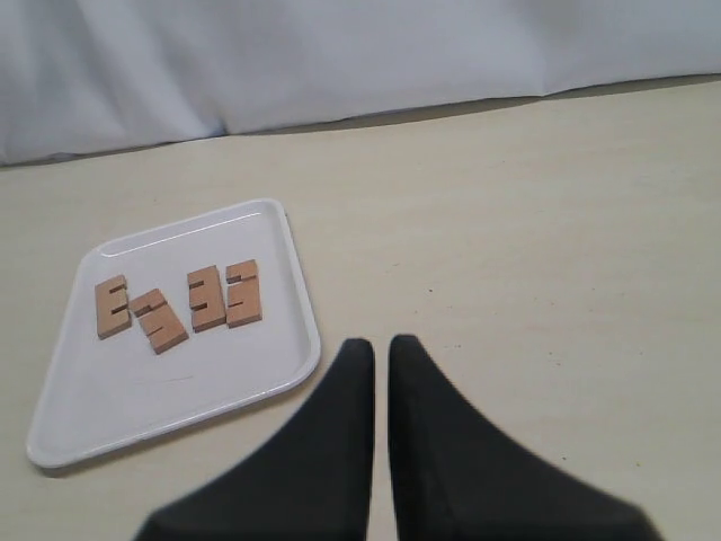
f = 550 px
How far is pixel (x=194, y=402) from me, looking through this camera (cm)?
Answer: 37.1
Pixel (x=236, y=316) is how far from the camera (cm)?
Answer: 42.9
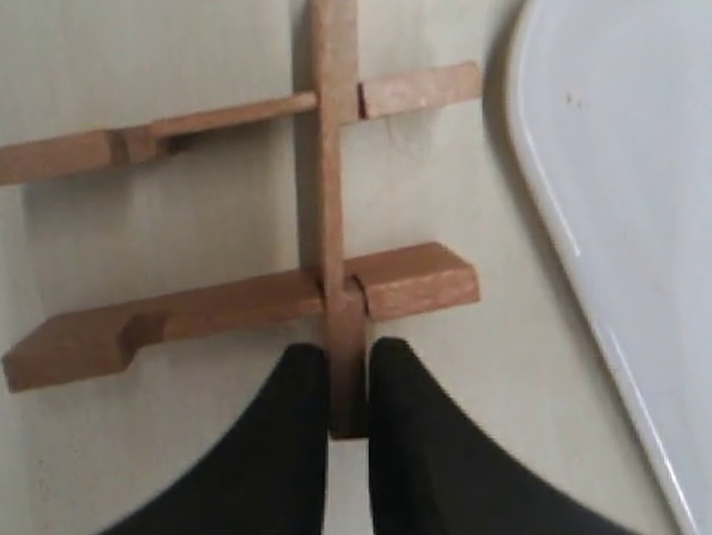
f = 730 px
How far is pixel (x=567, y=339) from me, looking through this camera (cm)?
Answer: 15.0
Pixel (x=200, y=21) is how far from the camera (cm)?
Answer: 13.1
